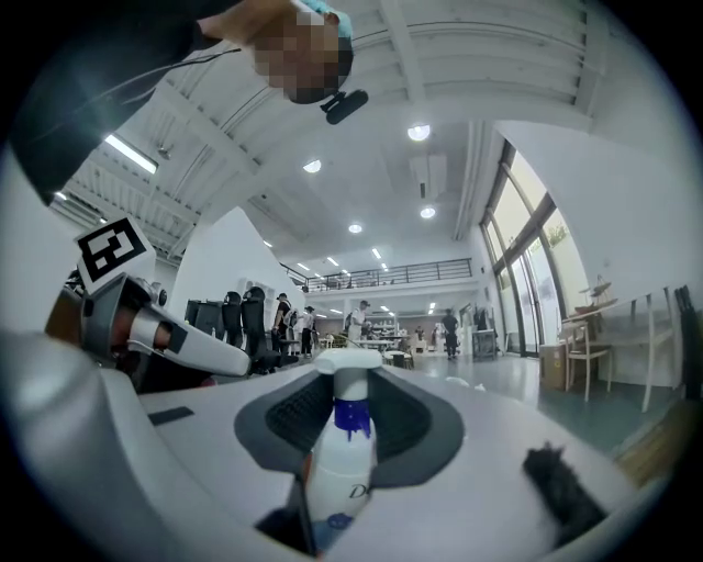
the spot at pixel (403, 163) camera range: 4.17 m.
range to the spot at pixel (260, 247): 4.18 m.
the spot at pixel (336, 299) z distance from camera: 7.19 m.
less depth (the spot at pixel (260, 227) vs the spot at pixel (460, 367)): The spot at pixel (460, 367).
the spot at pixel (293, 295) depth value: 5.40 m.
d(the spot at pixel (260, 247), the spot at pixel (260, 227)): 3.96 m.
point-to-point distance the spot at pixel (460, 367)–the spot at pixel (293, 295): 5.19 m.
